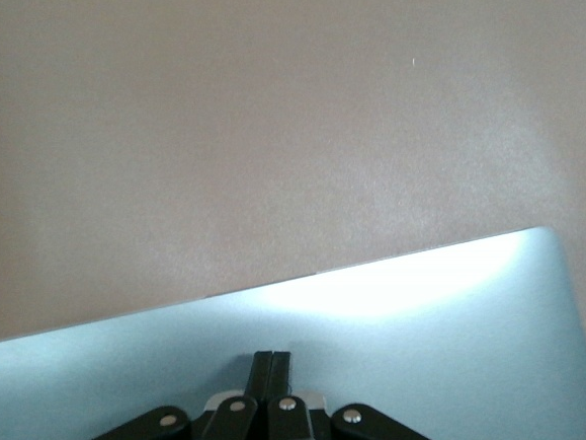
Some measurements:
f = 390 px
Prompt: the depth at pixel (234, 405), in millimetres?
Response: 116

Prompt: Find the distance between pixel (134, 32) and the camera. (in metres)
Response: 0.215

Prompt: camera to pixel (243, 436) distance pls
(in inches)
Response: 4.0

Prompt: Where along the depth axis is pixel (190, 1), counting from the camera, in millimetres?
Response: 220

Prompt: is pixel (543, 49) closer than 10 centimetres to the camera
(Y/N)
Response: N

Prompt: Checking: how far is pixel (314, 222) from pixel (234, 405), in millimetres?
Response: 106

